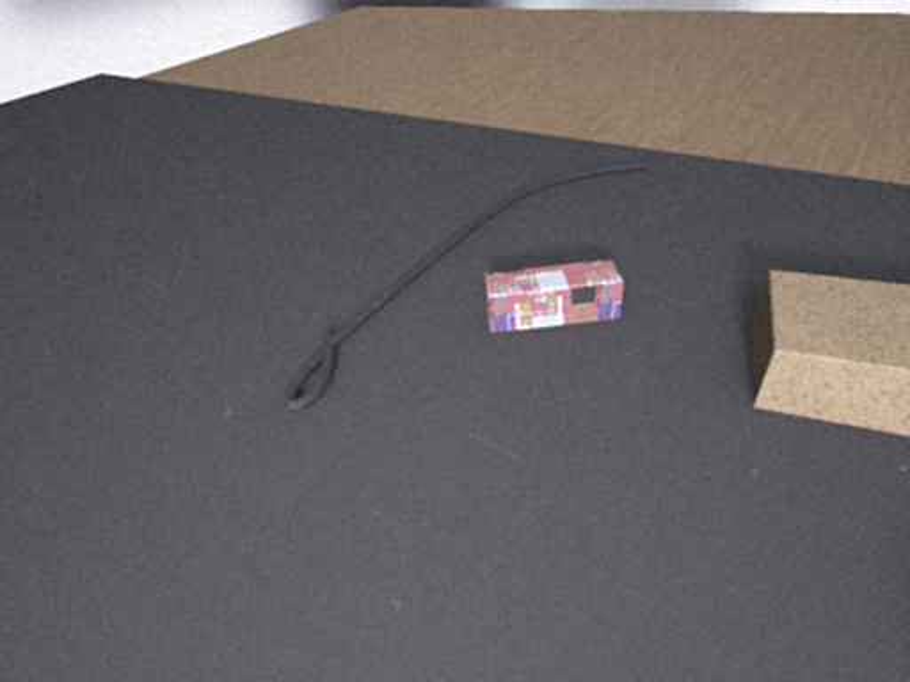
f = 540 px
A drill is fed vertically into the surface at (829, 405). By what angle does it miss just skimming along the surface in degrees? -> 0
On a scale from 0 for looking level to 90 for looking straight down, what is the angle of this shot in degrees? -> 40
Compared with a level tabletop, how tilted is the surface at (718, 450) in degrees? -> 0
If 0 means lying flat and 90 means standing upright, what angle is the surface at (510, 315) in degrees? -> 90
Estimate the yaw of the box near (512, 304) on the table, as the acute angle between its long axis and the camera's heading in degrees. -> 88
